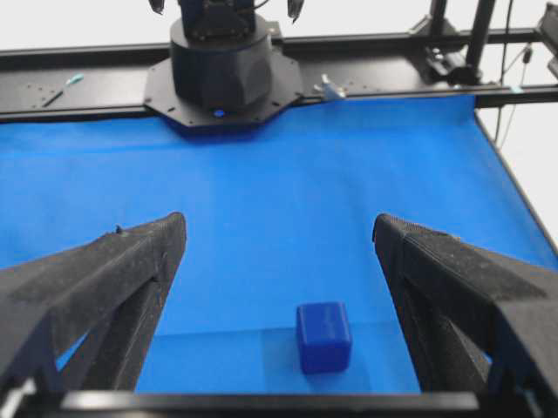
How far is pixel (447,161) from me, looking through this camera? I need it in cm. 63.7 cm or so.
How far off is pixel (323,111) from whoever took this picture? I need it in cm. It's roughly 68.2 cm from the lens.
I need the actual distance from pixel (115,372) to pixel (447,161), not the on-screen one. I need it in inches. Around 22.5 in.
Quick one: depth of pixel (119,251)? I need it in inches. Maybe 4.8 in.
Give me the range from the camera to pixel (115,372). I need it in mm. About 125 mm from the camera.
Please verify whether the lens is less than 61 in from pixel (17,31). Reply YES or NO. YES
